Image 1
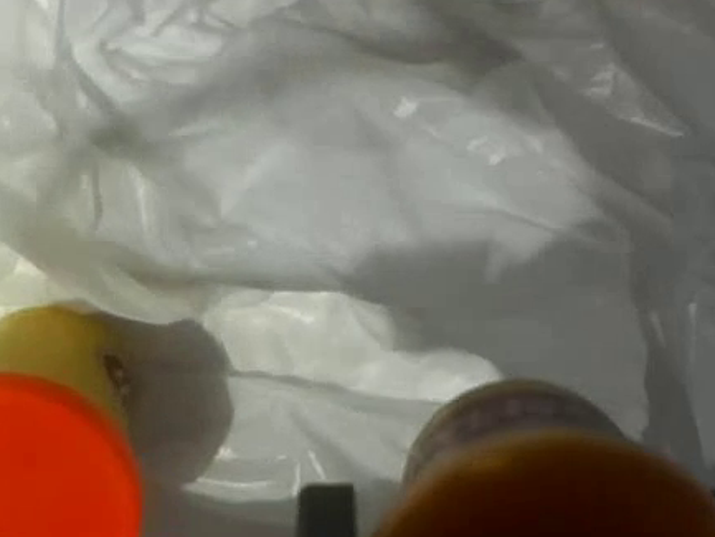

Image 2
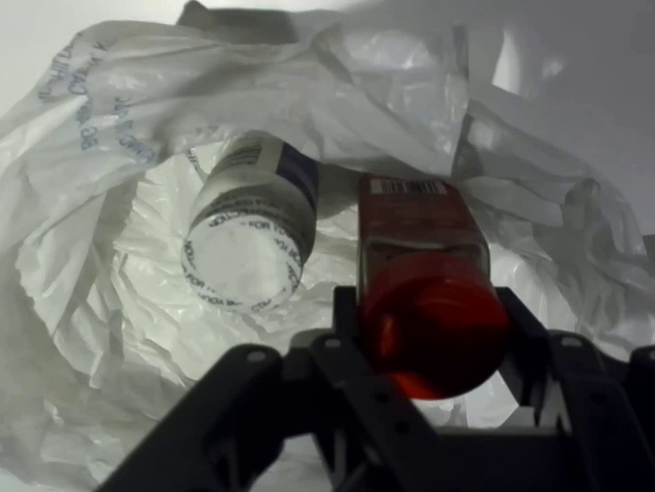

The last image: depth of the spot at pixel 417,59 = 143mm.
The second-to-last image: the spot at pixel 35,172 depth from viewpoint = 235mm.
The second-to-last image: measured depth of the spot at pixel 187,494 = 267mm.
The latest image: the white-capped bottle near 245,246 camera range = 161mm.
